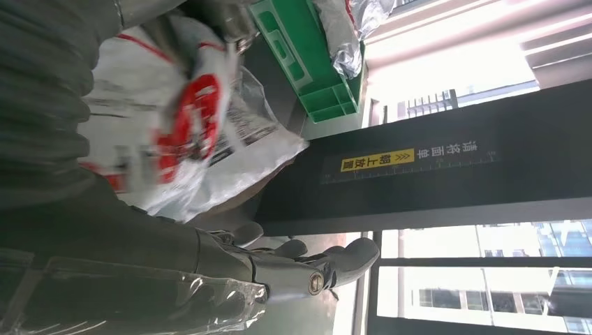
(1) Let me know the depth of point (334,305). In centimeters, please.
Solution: The camera is separated from point (334,305) by 61.4 cm.
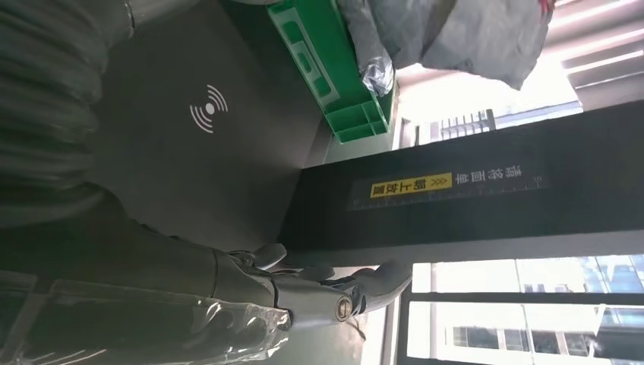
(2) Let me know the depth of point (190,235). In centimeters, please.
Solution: The camera is separated from point (190,235) by 27.2 cm.
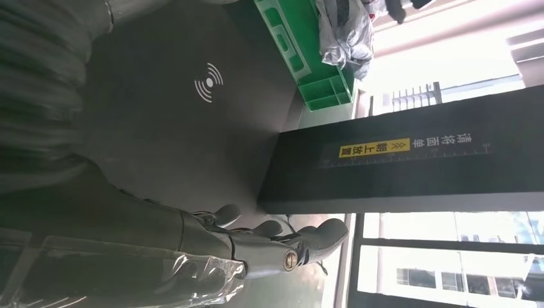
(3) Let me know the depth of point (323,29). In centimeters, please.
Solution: The camera is separated from point (323,29) by 46.1 cm.
